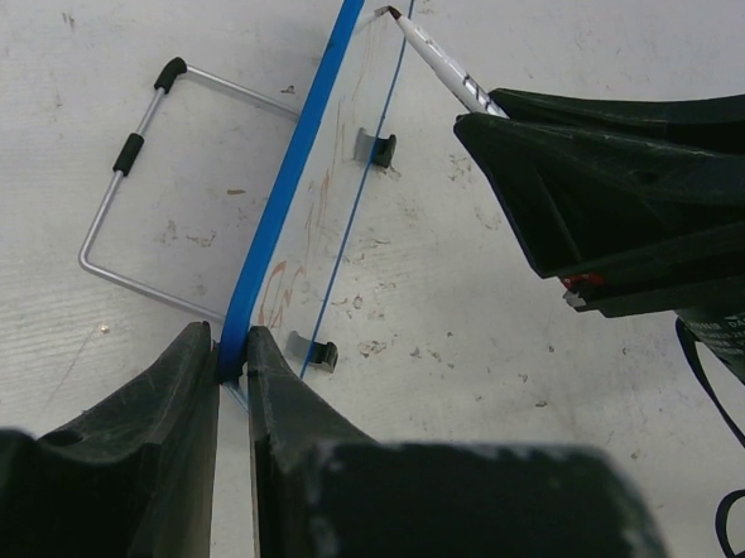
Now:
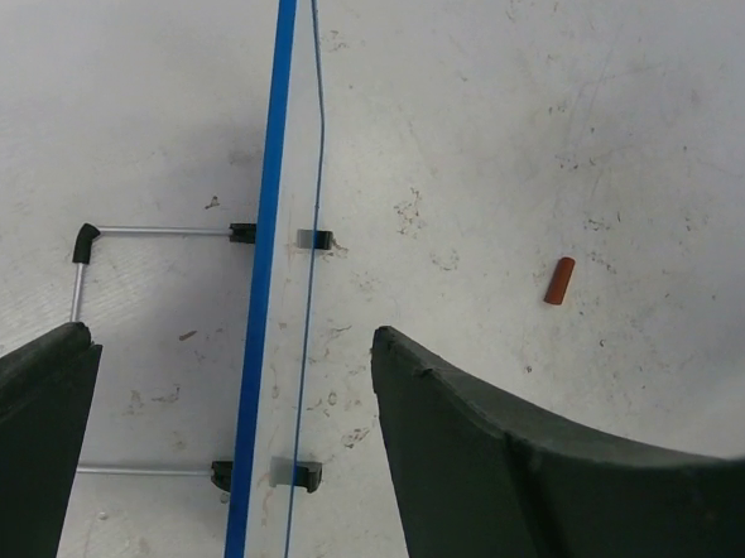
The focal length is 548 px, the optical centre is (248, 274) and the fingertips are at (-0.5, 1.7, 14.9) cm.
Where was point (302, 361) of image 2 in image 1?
[337, 258]
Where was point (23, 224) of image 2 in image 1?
[116, 43]
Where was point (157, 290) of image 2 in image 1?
[218, 143]
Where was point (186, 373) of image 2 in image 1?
[225, 225]
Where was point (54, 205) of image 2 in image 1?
[149, 38]
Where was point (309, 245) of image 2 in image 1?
[368, 152]
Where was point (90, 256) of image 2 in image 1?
[169, 89]
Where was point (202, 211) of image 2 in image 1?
[278, 93]
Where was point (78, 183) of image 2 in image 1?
[176, 29]
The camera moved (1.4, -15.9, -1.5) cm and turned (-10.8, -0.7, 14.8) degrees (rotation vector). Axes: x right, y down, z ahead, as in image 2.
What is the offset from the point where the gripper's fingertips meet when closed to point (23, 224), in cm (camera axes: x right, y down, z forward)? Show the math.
Same point in image 1: (116, 43)
Lens distortion: small
With the camera's turn undone = (116, 43) rotated by (10.8, 0.7, -14.8) degrees = (37, -42)
Disparity in y = -42 - 224 = -266 px
Pixels from centre = -42 - 274 = -316 px
Depth = (focal length * move down - pixels from centre * move ahead) / disparity = (548 * (-15.9) - (-316) * (-1.5)) / (-266) = (-8713.2 - 474) / (-266) = -9187.2 / (-266) = 34.5 cm
Right of the camera = (x - centre x) * depth / focal length = (23 - 248) * 34.5 / 548 = -14.2 cm
Down from the camera = (y - centre y) * depth / focal length = (224 - 274) * 34.5 / 548 = -3.1 cm
From the fingertips = (right, down, depth) - fingertips = (-14.2, -3.1, 34.5) - (-0.5, 1.7, 14.9) = (-13.7, -4.8, 19.6) cm
Would closing now pinch that exact spot? no
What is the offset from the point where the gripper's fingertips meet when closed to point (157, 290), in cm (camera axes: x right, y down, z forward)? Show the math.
Same point in image 1: (218, 143)
Lens distortion: small
With the camera's turn undone = (218, 143) rotated by (10.8, 0.7, -14.8) degrees = (175, 41)
Disparity in y = 41 - 290 = -249 px
Pixels from centre = 41 - 274 = -233 px
Depth = (focal length * move down - pixels from centre * move ahead) / disparity = (548 * (-15.9) - (-233) * (-1.5)) / (-249) = (-8713.2 - 349.5) / (-249) = -9062.7 / (-249) = 36.4 cm
Right of the camera = (x - centre x) * depth / focal length = (157 - 248) * 36.4 / 548 = -6.0 cm
Down from the camera = (y - centre y) * depth / focal length = (290 - 274) * 36.4 / 548 = 1.1 cm
From the fingertips = (right, down, depth) - fingertips = (-6.0, 1.1, 36.4) - (-0.5, 1.7, 14.9) = (-5.5, -0.6, 21.5) cm
Would closing now pinch that exact spot? no
